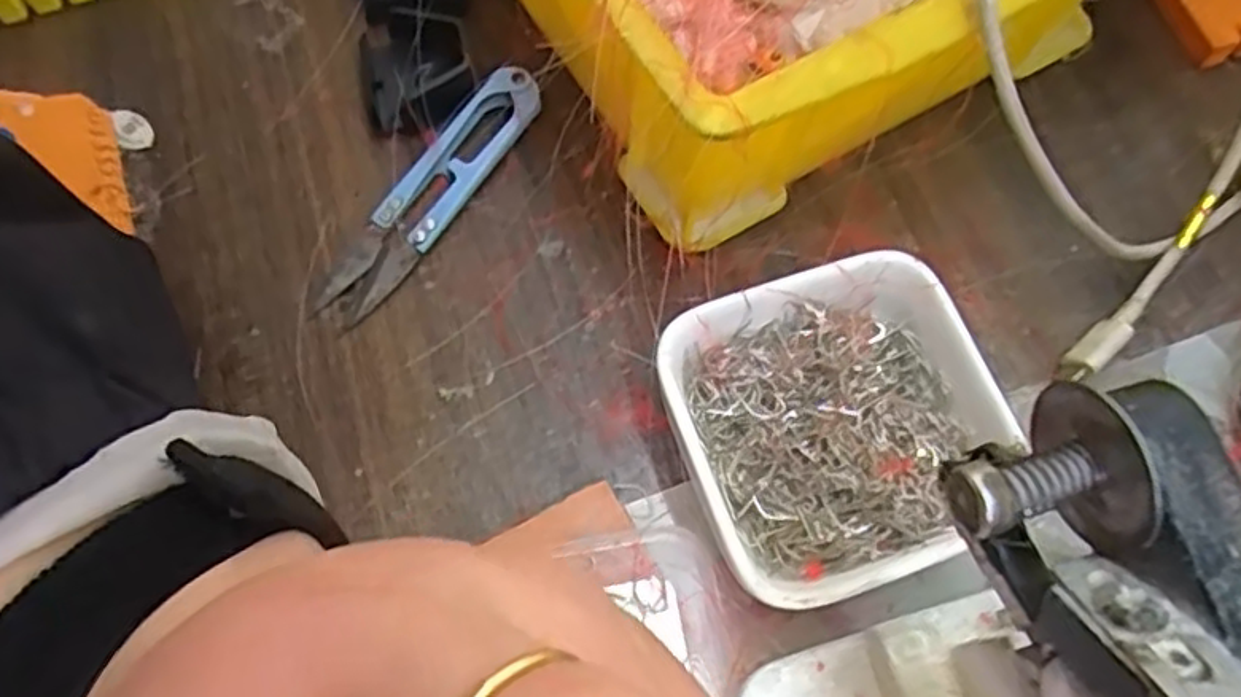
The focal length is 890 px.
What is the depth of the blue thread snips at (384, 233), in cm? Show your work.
Edges: (522, 67), (318, 310)
Real size ≈ 10.0 cm
Size in the image = √((522 − 318)² + (310 − 67)²) = 317 px
Depth = focal length × real size ÷ size in the image = 890 × 10.0 ÷ 317 = 28.1 cm
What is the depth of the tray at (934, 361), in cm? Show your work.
Edges: (786, 275), (908, 576)
Real size ≈ 8.8 cm
Size in the image = √((908 − 786)² + (576 − 275)²) = 325 px
Depth = focal length × real size ÷ size in the image = 890 × 8.8 ÷ 325 = 24.1 cm
